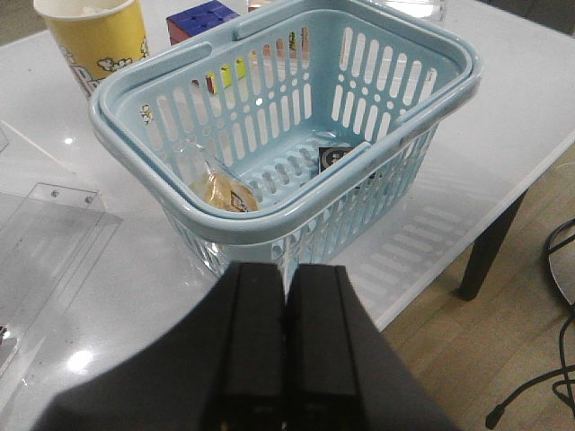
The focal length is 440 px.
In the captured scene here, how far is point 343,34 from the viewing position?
504 millimetres

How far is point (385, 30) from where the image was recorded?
461mm

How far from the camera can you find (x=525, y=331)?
1248 millimetres

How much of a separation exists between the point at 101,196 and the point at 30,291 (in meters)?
0.135

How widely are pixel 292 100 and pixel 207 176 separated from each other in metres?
0.174

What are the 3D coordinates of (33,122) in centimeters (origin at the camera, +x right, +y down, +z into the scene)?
(-37.0, -10.6, 64.5)

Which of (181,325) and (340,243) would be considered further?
(340,243)

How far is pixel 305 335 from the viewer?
8.4 centimetres

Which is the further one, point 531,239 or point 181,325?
point 531,239

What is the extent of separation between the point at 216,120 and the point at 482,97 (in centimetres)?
41.4

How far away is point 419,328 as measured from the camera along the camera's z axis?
1259mm

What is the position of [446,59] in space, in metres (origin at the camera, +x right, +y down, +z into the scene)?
(0.150, -0.129, 0.421)

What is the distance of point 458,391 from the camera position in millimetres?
1147

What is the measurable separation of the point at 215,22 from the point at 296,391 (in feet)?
2.095

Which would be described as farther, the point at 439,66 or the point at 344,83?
the point at 344,83

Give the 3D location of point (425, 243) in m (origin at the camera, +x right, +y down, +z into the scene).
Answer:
(0.152, 0.054, 0.491)

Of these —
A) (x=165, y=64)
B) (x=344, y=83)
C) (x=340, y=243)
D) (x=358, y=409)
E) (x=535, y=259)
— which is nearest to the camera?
(x=358, y=409)

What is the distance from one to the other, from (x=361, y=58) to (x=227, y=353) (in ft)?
1.629

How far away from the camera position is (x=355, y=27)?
487 millimetres

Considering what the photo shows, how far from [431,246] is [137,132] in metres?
0.330

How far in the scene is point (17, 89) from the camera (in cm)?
69.8

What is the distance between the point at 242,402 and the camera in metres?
0.071

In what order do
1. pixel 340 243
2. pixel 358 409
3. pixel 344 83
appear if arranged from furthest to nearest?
pixel 344 83
pixel 340 243
pixel 358 409
